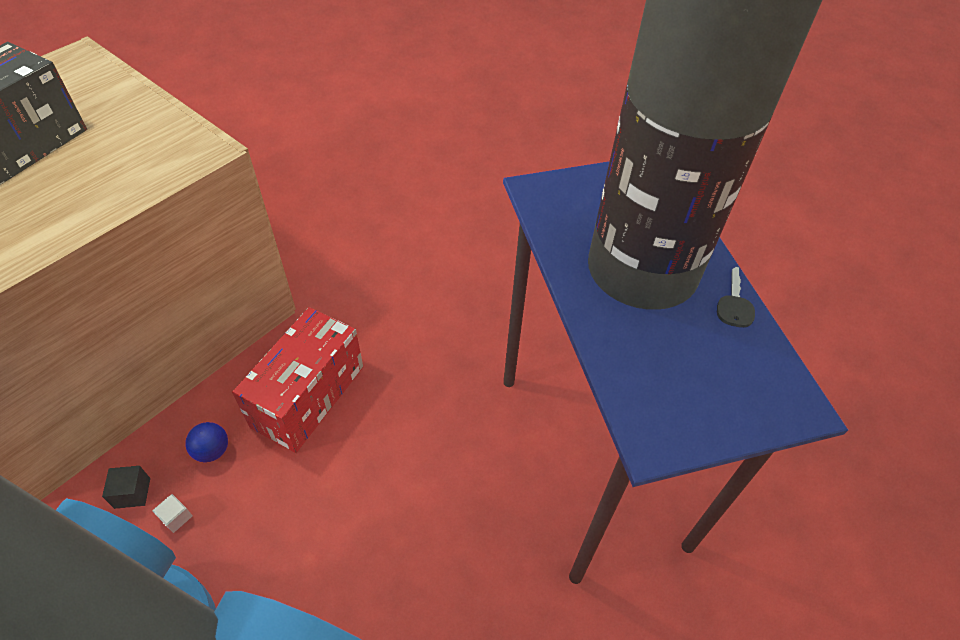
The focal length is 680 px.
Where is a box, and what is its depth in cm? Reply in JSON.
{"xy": [300, 379], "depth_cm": 71.5}
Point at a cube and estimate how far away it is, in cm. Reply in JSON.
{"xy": [126, 487], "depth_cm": 68.7}
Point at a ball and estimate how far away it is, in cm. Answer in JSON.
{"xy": [206, 442], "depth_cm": 71.1}
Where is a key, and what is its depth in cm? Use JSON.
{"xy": [735, 305], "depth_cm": 50.7}
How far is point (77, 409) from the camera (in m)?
0.679
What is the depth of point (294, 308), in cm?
86.9
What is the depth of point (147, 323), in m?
0.689
